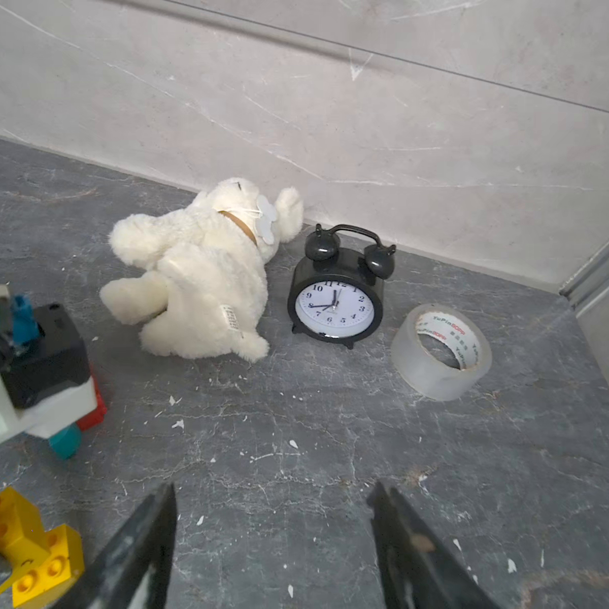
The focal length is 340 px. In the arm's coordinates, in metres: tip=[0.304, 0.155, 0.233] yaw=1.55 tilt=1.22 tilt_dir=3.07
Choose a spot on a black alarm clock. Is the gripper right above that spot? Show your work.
Black alarm clock: at (336, 295)
Spot straight below the gripper: (236, 592)
Offset right in the picture ≈ 0.075 m
Offset up in the picture ≈ 0.219 m
Picture right, in the arm's axes = (cos(yaw), sin(yaw)) = (cos(1.55), sin(1.55)) = (0.021, 1.000)
Picture up, in the arm's axes = (-sin(yaw), cos(yaw)) = (-1.000, 0.021)
Move = offset right × picture right + offset up × picture up = 0.075 × (0.021, 1.000) + 0.219 × (-1.000, 0.021) = (-0.217, 0.080) m
Target = tip + move = (0.304, 0.155) + (-0.217, 0.080) = (0.087, 0.235) m
Length of the move = √((-0.217)² + 0.080²) = 0.231 m
Lined up (within 0.02 m)? 0.231 ≥ 0.02, so no
